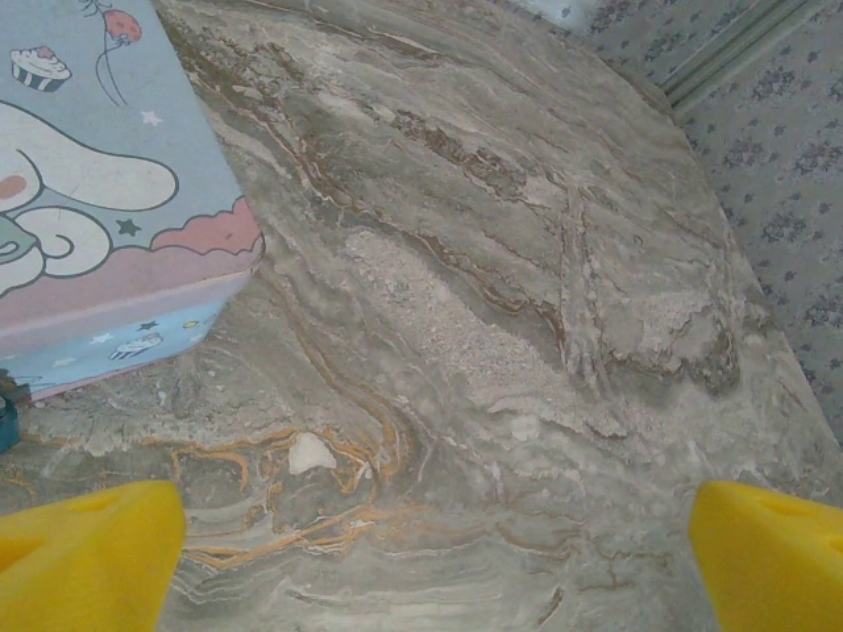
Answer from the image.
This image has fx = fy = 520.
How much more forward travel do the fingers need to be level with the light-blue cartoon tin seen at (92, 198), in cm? The light-blue cartoon tin seen at (92, 198) is 7.0 cm ahead.
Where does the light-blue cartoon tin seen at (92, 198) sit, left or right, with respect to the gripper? The light-blue cartoon tin seen at (92, 198)? left.
